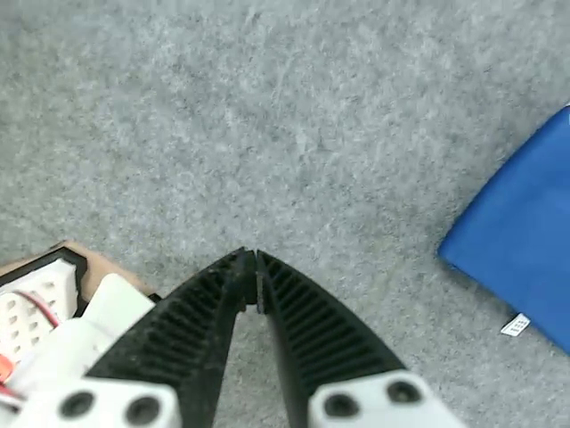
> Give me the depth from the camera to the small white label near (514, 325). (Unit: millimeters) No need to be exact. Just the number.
267
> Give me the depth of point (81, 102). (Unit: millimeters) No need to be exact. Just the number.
196
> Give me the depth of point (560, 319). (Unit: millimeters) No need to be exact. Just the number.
261
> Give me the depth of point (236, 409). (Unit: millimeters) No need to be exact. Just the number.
260
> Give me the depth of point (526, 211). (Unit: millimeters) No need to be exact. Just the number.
236
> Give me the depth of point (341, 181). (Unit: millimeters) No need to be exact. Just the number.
224
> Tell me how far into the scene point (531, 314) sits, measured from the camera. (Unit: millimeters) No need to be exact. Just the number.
256
